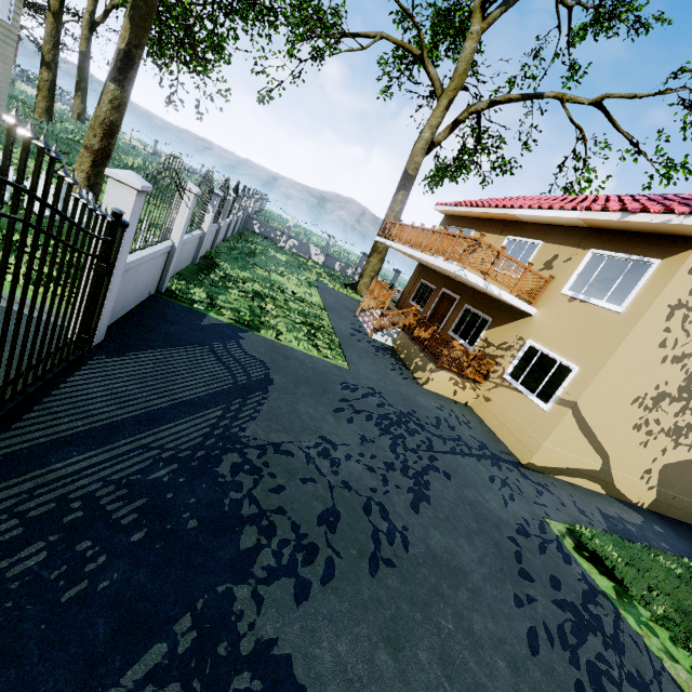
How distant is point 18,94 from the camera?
33656 mm

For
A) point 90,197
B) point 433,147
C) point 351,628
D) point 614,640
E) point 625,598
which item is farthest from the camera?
point 433,147

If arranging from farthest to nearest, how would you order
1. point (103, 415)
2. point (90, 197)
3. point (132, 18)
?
point (132, 18) > point (90, 197) > point (103, 415)

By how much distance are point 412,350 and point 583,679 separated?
957cm

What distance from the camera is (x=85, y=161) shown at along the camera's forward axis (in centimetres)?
984

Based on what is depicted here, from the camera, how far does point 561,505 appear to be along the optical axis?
8078mm

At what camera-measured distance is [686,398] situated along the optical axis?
9.27 meters

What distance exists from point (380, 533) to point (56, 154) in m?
5.17

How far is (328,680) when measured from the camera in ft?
9.23

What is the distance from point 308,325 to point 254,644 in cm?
931

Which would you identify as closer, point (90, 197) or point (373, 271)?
point (90, 197)

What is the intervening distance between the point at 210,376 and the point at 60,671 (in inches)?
163

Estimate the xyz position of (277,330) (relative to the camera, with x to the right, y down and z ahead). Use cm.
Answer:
(-188, -43, 948)

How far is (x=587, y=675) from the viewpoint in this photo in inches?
160

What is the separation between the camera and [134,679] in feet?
7.57

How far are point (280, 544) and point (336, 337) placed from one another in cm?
850

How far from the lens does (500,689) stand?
11.2ft

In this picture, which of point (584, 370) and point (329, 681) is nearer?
point (329, 681)

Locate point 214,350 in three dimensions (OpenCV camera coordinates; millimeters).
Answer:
(-2621, 97, 6902)

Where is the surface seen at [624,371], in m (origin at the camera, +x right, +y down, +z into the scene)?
(6.86, 0.63, 8.52)

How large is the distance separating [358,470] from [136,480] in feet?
10.3

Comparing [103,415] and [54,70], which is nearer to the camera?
[103,415]

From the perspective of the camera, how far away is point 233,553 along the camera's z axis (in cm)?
339
